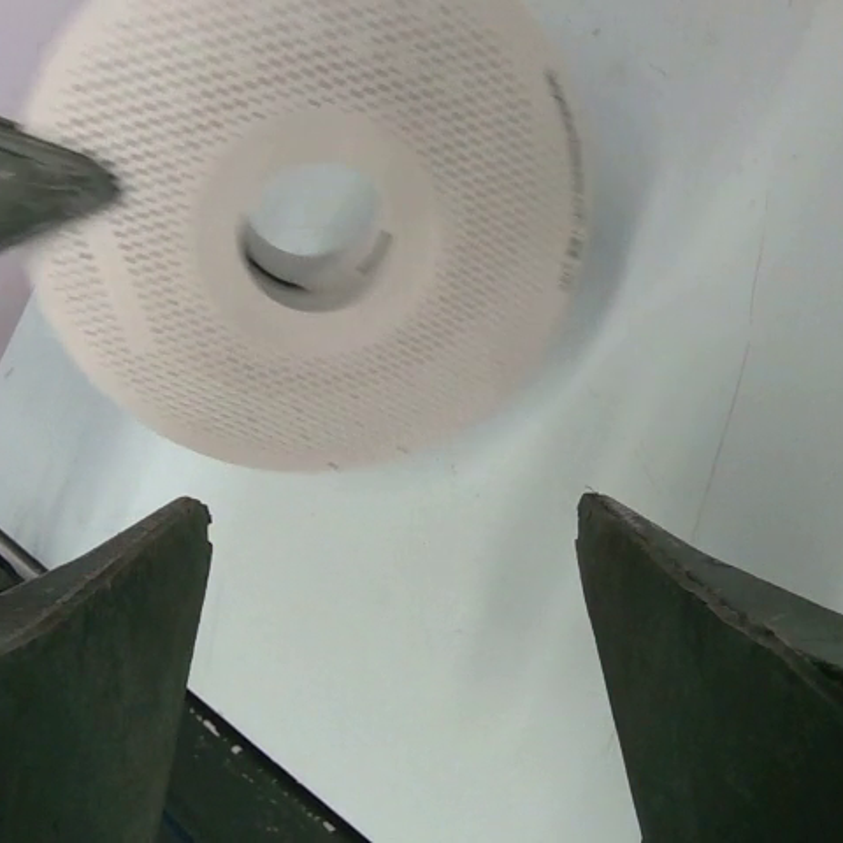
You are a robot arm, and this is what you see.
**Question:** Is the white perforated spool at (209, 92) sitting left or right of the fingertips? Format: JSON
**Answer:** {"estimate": "left"}

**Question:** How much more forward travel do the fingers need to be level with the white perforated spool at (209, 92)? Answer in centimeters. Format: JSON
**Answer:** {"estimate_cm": 14.5}

